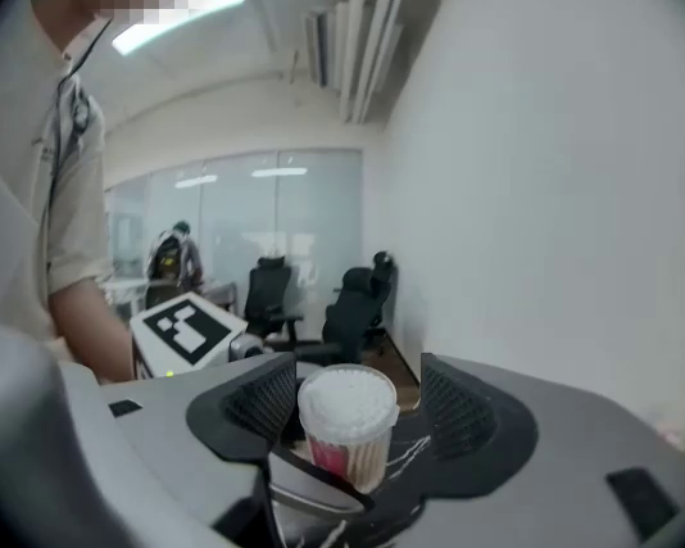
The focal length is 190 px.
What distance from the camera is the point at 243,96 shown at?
6.609 feet

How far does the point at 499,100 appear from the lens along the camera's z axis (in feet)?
1.480

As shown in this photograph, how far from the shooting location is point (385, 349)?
2.184m

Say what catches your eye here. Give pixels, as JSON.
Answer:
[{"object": "clear lid", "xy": [346, 401]}]

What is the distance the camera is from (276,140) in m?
2.160

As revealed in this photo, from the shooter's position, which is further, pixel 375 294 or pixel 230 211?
pixel 230 211

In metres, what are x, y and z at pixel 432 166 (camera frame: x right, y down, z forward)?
(0.586, -0.697, 1.078)

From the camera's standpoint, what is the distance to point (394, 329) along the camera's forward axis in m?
2.151

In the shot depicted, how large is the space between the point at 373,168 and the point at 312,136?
91.6cm

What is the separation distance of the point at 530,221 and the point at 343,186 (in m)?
2.123

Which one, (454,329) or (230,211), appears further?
(230,211)

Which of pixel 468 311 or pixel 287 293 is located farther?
pixel 287 293

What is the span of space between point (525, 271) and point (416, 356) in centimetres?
123.0

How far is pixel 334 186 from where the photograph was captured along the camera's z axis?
2.274 metres

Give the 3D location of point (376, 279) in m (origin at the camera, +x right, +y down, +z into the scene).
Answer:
(0.232, 0.037, 1.318)

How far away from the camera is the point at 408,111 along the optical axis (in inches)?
51.96

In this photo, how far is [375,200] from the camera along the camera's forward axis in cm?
230.0

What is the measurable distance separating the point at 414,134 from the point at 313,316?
2.258 metres
